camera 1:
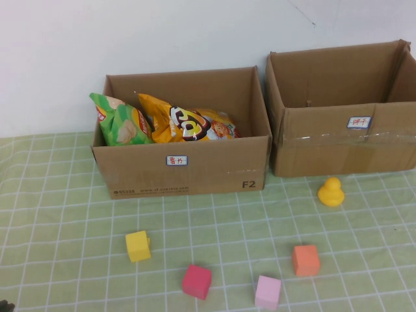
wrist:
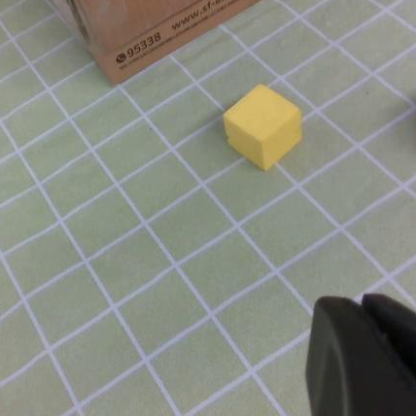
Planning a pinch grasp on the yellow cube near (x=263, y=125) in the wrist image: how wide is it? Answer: 0.049 m
